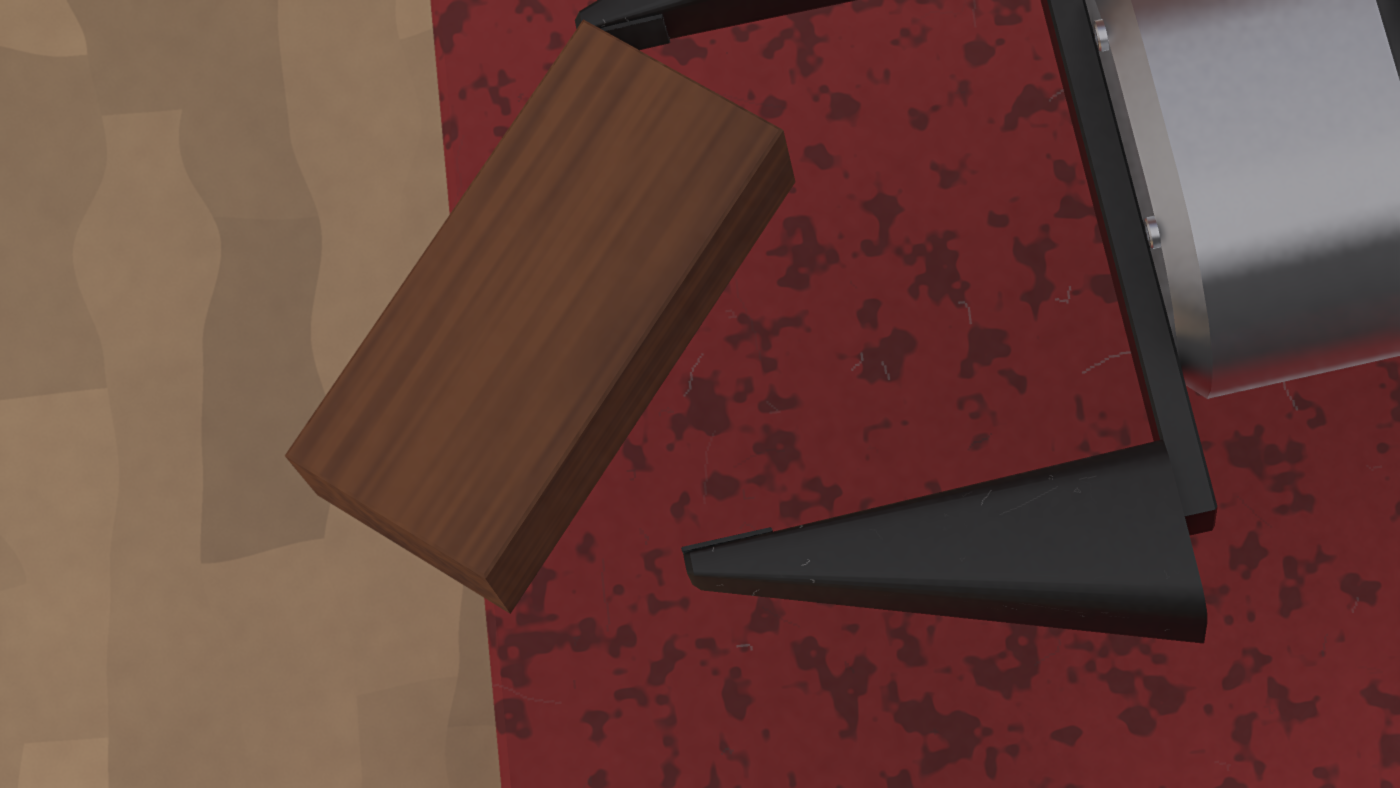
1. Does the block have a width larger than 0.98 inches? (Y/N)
Y
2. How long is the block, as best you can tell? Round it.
3 inches.
